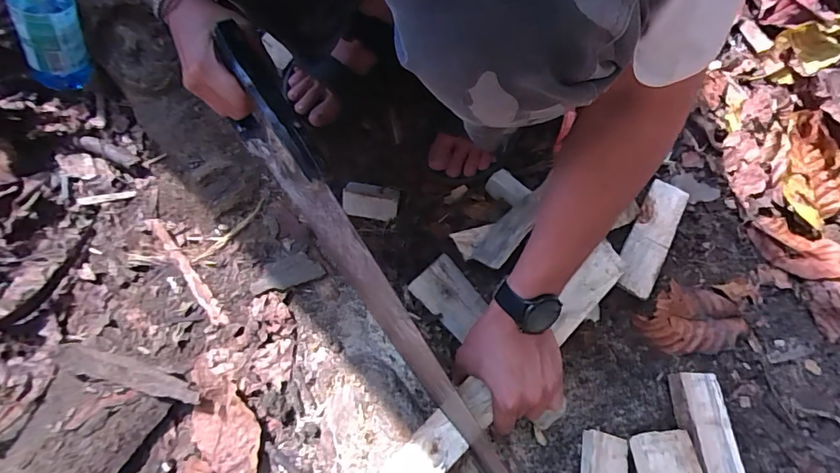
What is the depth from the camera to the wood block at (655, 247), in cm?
57.3
